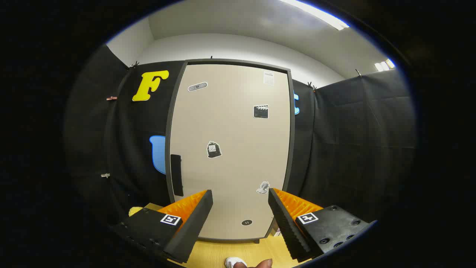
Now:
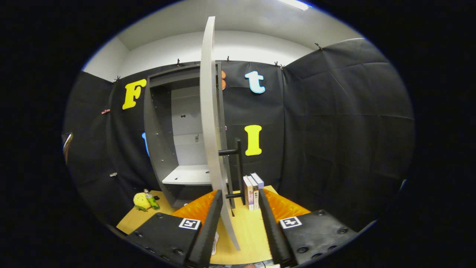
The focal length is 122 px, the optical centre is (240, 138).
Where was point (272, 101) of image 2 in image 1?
[303, 124]
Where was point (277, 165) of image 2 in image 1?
[295, 190]
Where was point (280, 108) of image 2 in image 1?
[309, 133]
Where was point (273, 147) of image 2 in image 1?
[296, 173]
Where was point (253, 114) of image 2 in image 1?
hidden
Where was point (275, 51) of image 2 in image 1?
[308, 72]
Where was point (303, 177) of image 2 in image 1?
[321, 204]
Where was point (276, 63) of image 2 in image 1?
[309, 83]
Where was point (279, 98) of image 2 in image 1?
[309, 122]
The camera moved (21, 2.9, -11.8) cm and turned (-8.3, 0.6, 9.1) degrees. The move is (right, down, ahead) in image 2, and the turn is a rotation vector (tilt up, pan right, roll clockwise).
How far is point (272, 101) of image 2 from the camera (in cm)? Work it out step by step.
In image 1: (303, 124)
Lens distortion: too large to triangulate
Estimated depth ~ 107.6 cm
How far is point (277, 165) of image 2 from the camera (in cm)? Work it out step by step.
In image 1: (295, 190)
Lens distortion: too large to triangulate
Estimated depth ~ 118.0 cm
